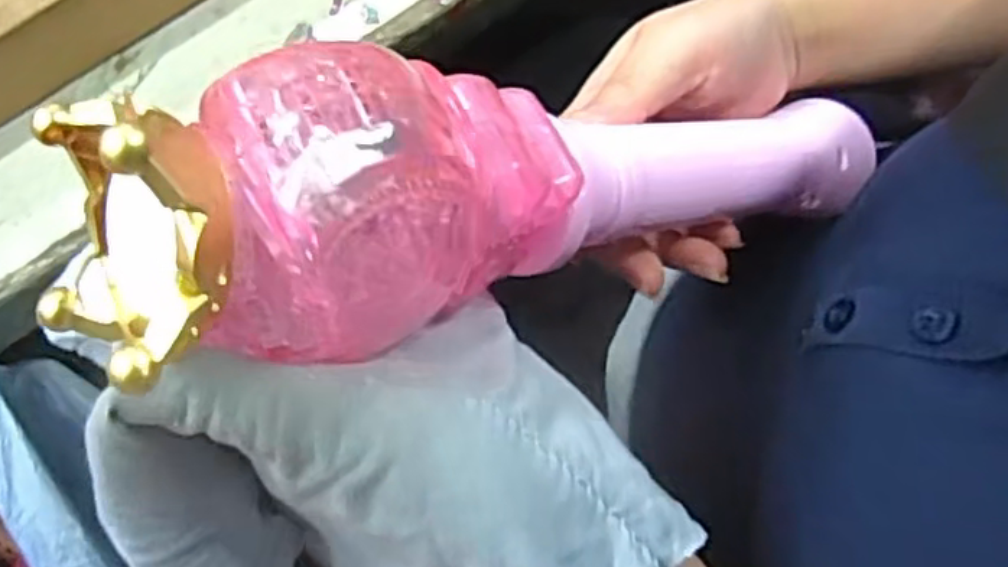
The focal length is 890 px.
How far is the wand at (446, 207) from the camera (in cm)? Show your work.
Edges: (84, 223), (871, 138)
Physical size: about 24.6 cm
Size in the image = sqrt((871 - 84)^2 + (223 - 138)^2) = 792 px
Distance from the camera = focal length * physical size / size in the image = 890 * 24.6 / 792 = 27.6 cm
